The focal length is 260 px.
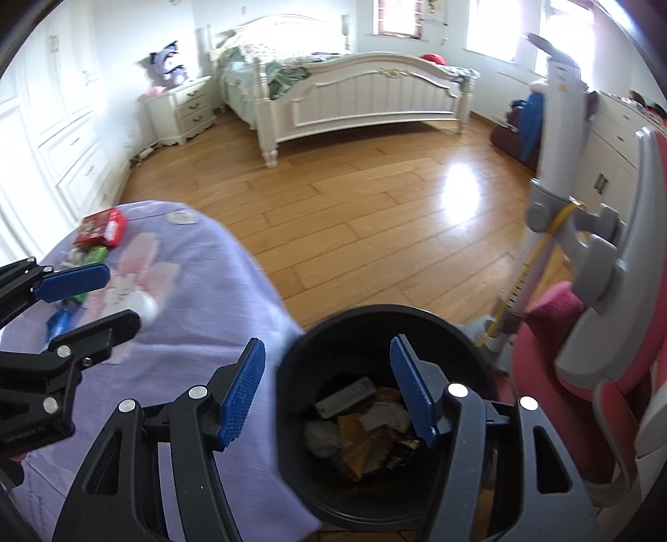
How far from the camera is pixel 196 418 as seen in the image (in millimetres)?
62

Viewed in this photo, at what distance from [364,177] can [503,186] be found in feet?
3.28

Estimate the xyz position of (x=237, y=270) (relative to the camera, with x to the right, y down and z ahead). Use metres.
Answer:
(-0.080, -0.006, 0.220)

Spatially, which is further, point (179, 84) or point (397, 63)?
point (179, 84)

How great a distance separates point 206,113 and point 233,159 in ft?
3.85

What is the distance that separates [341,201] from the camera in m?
1.20

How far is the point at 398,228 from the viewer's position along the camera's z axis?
1.07 meters

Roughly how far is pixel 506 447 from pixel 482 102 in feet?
11.75

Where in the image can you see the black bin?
(292, 400)

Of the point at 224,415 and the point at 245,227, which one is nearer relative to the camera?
the point at 224,415

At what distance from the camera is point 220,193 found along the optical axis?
1301 millimetres

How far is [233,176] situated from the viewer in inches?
55.80

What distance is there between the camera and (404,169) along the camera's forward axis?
4.650ft

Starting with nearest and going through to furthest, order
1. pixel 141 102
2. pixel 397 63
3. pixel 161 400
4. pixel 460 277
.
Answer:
pixel 161 400
pixel 460 277
pixel 397 63
pixel 141 102

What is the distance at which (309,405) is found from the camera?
1.445ft

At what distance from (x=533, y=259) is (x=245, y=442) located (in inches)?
18.94

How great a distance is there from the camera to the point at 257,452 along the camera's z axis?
0.13m

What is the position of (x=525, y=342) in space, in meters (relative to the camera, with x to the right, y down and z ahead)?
(0.355, 0.116, 0.345)
